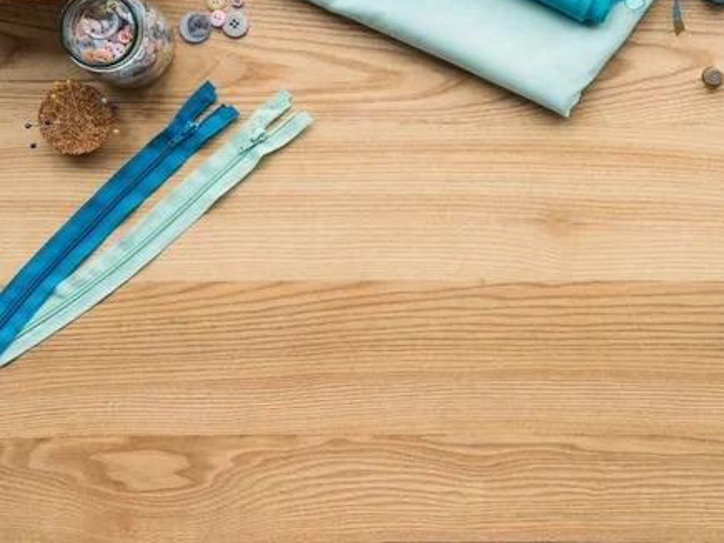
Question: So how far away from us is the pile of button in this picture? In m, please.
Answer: About 1.131 m.

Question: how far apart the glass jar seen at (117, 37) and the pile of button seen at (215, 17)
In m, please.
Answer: About 0.085 m.

